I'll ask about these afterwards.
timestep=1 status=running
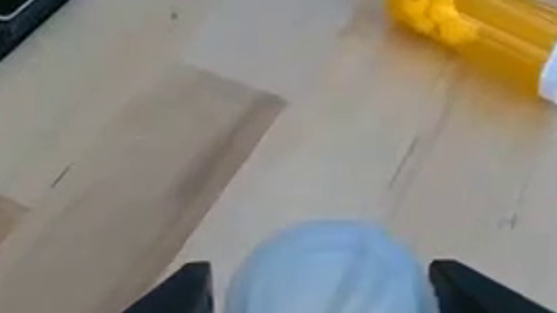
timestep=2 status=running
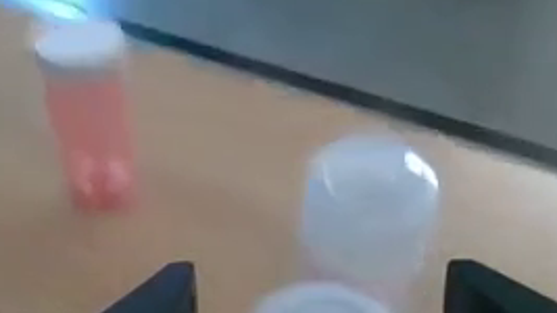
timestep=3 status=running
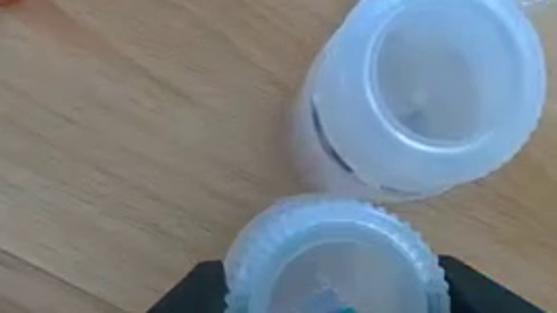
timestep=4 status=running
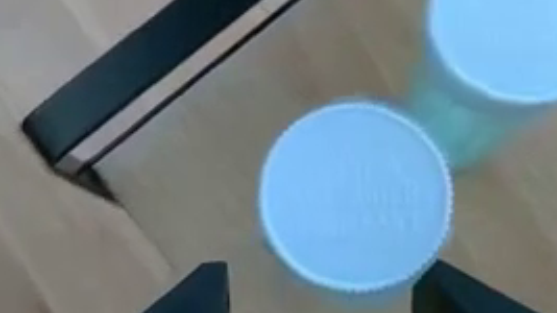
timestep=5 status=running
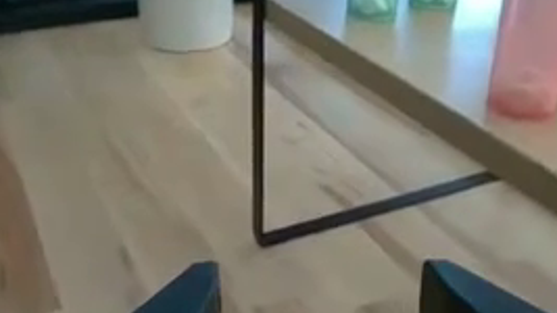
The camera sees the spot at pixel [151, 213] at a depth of 16.5 inches.
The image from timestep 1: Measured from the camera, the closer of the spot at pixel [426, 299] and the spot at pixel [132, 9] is the spot at pixel [426, 299].
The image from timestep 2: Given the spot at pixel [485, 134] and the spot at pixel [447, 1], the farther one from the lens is the spot at pixel [447, 1].
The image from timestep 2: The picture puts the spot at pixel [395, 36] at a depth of 88.9 inches.
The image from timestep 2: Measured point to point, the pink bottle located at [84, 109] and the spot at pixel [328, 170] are 3.2 inches apart.
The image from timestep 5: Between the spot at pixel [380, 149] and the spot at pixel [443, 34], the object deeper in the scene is the spot at pixel [380, 149].
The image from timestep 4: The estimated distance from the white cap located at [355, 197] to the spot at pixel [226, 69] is 3.1 inches.
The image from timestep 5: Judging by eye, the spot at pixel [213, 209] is 16.7 inches from the camera.
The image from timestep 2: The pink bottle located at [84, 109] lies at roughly 7.9 inches from the camera.
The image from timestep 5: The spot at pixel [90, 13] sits 29.1 inches from the camera.
